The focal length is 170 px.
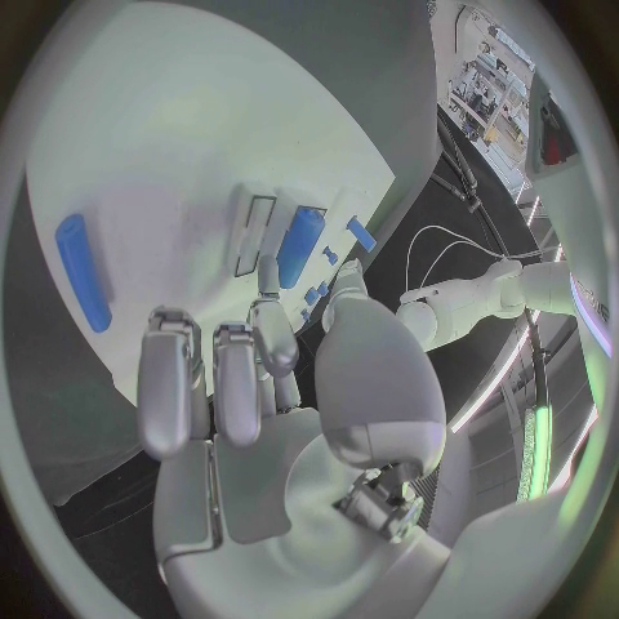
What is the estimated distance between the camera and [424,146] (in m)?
0.246

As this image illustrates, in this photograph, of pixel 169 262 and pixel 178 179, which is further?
pixel 169 262

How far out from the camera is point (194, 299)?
0.123 metres

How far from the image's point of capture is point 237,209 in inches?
3.93

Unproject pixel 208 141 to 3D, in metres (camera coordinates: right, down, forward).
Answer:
(-0.045, -0.064, 0.061)

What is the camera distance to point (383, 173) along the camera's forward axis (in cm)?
20.9

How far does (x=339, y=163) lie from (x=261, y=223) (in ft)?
0.302

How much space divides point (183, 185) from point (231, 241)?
0.165 feet

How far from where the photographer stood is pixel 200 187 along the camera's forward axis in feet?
0.242

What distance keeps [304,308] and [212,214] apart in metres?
0.272

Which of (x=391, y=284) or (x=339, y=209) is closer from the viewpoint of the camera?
(x=339, y=209)

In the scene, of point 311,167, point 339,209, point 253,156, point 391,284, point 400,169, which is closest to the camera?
point 253,156

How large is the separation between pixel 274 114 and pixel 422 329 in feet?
1.116

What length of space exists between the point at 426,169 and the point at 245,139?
539 millimetres

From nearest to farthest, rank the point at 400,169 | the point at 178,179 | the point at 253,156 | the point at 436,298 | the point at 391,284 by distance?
the point at 178,179
the point at 253,156
the point at 400,169
the point at 436,298
the point at 391,284

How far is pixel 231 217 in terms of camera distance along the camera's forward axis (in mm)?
102

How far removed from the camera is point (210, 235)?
99 millimetres

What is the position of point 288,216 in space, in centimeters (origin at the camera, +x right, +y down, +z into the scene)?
(-1.1, -5.4, 11.9)

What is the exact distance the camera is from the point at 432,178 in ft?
1.571

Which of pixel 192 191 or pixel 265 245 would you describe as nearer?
pixel 192 191

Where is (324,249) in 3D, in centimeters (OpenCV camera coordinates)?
(2.9, -6.4, 23.0)

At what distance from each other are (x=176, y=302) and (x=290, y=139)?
0.397 feet

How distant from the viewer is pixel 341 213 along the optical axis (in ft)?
0.663
